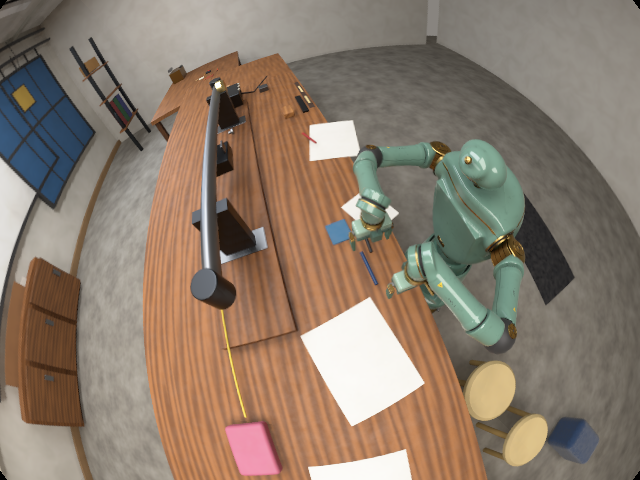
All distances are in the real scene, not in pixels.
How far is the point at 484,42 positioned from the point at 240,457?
6860mm

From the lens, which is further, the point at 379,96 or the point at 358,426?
the point at 379,96

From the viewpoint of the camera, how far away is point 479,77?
3188 millimetres

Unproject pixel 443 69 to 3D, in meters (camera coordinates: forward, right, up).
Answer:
(3.369, 2.417, 3.337)

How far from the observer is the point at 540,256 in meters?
1.546

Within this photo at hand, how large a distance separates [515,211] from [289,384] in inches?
39.92

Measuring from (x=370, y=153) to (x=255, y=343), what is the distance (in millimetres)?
853

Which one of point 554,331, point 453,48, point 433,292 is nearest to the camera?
point 433,292

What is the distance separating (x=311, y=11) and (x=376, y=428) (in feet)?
19.376

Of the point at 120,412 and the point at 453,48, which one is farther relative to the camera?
the point at 453,48

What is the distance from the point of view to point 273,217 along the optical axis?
3.892 feet

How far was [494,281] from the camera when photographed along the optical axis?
156.2cm

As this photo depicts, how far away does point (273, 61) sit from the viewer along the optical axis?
241.2 centimetres

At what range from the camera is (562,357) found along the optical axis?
1.089 meters

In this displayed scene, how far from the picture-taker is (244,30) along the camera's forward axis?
10.611 ft

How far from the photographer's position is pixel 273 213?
1199mm

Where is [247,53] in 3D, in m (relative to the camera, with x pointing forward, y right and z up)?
(3.698, -1.499, 3.857)

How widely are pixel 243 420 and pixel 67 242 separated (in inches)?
163.61

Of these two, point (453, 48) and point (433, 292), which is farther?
point (453, 48)

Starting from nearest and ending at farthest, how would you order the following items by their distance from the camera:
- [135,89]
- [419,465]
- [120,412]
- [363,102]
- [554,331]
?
1. [419,465]
2. [554,331]
3. [120,412]
4. [363,102]
5. [135,89]

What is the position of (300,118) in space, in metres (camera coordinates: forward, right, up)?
(1.589, -0.143, 0.893)

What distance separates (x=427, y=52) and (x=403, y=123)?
3.487 metres

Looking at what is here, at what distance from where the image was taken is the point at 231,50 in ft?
11.551
